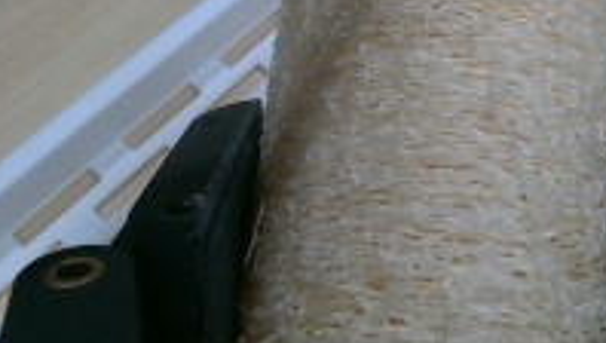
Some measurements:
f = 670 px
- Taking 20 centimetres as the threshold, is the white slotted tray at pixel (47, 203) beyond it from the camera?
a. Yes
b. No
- b
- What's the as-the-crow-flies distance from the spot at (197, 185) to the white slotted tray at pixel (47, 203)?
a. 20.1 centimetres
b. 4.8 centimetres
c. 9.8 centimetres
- c
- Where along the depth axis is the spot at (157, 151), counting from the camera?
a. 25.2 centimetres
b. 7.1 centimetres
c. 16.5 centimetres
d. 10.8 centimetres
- c
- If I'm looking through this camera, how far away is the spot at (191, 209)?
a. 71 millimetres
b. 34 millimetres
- a
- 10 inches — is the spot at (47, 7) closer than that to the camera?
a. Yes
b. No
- a
